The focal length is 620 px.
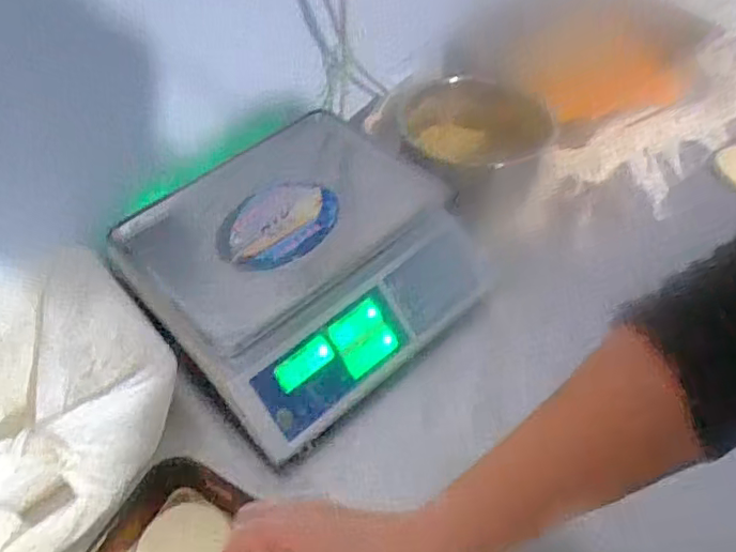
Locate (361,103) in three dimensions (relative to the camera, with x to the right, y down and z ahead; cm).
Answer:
(-1.2, -26.5, 94.8)

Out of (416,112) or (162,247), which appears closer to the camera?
(162,247)

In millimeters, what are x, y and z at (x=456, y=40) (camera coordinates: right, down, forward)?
(129, -352, 938)

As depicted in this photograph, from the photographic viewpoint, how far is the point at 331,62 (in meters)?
0.835

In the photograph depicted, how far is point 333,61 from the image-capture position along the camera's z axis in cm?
83.5

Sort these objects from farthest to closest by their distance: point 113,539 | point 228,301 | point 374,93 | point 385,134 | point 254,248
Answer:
point 374,93 > point 385,134 > point 254,248 > point 228,301 > point 113,539

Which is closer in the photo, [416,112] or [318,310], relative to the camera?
[318,310]

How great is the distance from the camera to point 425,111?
86.9cm

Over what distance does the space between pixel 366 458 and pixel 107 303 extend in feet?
1.089

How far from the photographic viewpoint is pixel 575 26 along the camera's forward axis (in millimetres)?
1054

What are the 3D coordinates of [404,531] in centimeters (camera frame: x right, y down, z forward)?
(2.4, 16.9, 41.5)

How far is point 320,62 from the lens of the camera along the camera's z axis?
32.41 inches

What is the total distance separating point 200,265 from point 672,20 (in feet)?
3.316

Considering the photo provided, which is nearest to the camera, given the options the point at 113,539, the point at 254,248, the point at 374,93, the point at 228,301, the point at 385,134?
the point at 113,539

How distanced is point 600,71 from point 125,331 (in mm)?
1007

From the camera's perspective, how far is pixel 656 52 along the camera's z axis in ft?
4.116

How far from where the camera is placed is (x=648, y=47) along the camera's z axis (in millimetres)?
1227

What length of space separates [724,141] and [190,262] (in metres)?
0.803

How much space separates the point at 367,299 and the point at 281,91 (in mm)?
339

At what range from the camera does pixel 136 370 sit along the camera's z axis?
602 mm

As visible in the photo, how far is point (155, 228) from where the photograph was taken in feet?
2.198

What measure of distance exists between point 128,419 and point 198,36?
418 mm
